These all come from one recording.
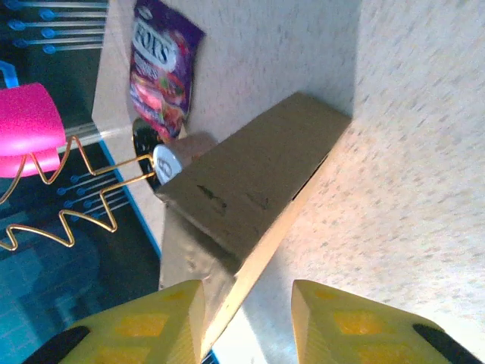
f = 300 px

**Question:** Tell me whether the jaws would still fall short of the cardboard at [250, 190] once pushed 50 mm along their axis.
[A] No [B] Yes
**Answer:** B

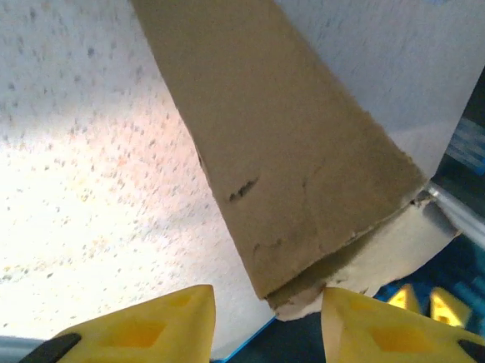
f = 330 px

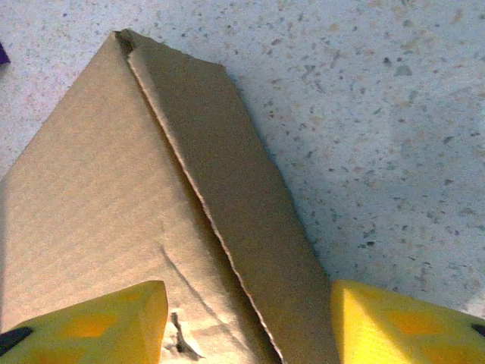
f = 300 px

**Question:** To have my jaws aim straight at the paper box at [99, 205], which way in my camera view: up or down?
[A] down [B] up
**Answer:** B

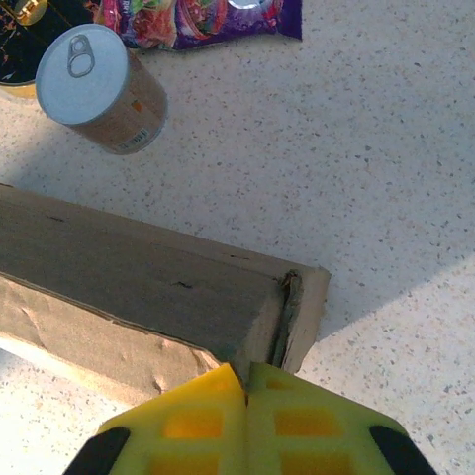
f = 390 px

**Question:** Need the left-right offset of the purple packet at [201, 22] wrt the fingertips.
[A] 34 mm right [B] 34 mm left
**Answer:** B

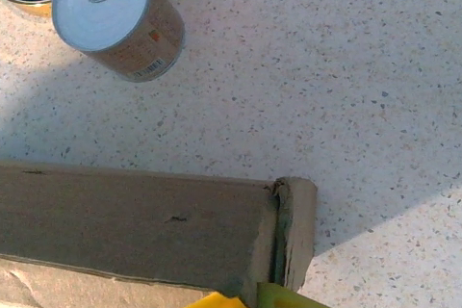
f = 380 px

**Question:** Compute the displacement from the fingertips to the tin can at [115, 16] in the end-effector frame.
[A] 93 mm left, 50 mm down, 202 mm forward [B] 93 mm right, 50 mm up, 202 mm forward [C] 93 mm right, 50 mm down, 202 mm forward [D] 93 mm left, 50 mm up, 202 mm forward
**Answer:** D

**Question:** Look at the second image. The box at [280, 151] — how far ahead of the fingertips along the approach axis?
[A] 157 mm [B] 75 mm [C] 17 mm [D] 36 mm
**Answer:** C

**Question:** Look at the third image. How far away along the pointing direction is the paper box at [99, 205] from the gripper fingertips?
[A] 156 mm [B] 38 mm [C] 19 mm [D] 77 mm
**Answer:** B

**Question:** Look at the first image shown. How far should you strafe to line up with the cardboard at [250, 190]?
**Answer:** 2 mm right

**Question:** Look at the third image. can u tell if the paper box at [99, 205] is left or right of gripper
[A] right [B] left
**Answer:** B

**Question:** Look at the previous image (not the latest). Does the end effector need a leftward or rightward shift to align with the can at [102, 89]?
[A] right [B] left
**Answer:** B

